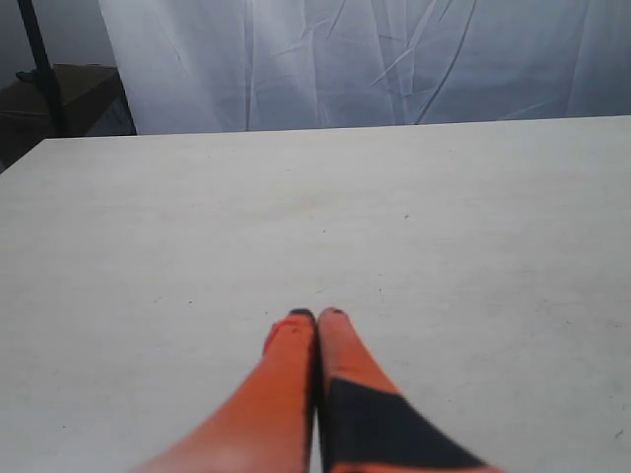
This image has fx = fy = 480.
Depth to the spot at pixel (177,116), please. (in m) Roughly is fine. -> around 0.81 m
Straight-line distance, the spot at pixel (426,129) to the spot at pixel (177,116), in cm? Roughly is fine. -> around 41 cm
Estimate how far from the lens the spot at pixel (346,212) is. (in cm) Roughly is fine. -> around 50 cm
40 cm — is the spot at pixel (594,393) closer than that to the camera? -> yes
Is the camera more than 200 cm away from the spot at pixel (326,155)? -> no
